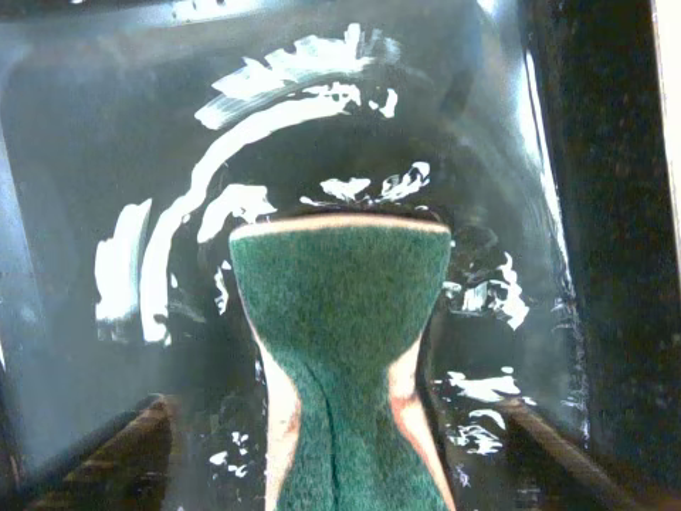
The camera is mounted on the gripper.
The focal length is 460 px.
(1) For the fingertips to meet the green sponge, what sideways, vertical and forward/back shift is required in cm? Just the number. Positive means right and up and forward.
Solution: [0.0, 2.3, 2.3]
